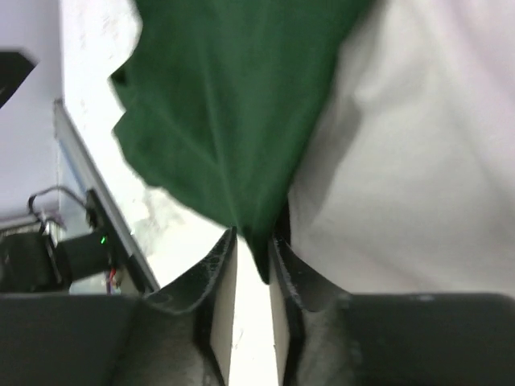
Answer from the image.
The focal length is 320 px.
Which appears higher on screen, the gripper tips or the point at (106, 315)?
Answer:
the gripper tips
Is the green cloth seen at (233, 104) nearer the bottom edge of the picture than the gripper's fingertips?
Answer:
no
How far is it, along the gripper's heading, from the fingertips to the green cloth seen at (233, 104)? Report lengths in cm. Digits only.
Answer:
6.4
